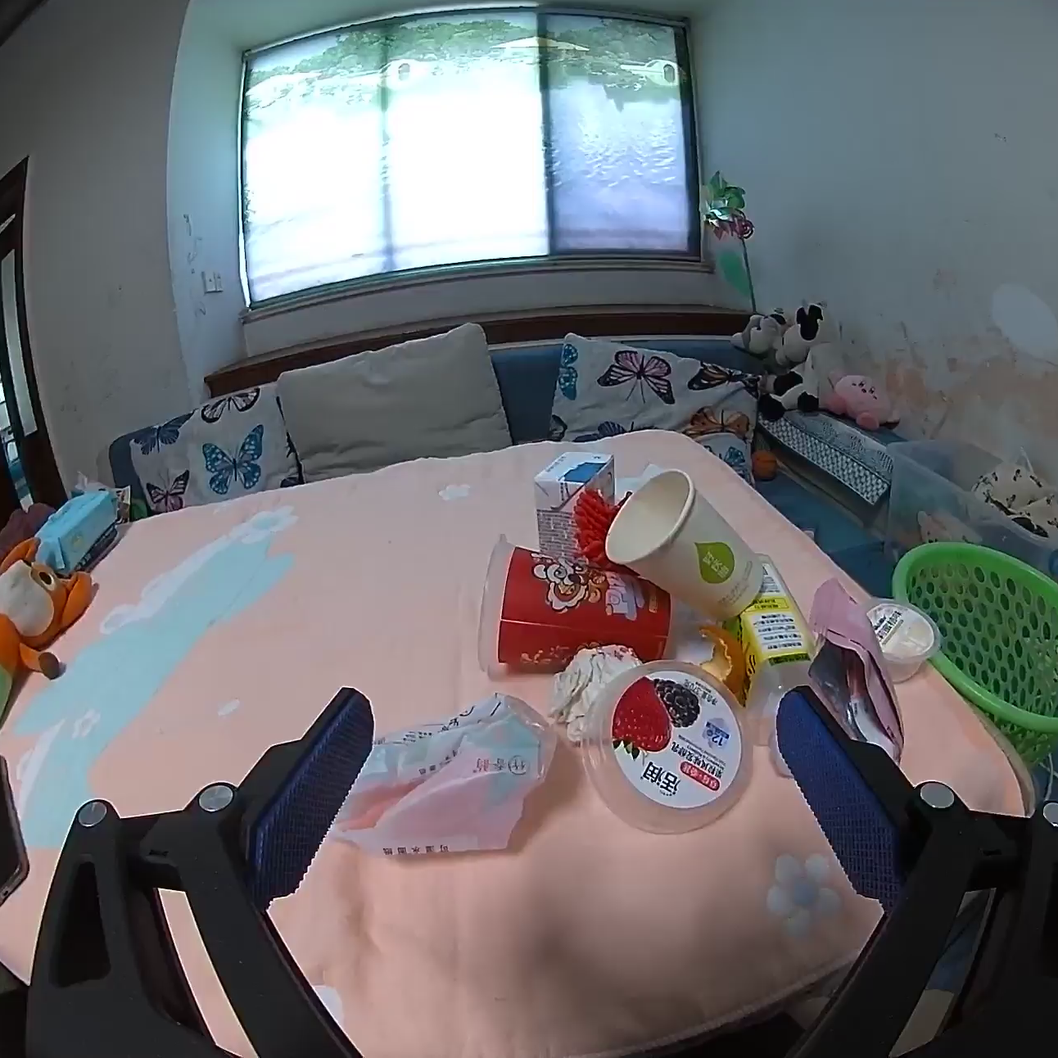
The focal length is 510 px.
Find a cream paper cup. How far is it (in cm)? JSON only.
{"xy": [687, 551], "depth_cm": 27.0}
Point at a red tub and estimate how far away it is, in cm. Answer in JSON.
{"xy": [572, 617], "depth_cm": 30.0}
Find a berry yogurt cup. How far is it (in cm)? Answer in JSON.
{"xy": [671, 743], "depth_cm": 23.5}
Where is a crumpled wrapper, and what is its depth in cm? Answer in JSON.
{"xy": [458, 772], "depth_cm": 20.7}
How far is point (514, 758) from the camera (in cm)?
21.1
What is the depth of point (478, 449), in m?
1.284
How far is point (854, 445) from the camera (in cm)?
111.0
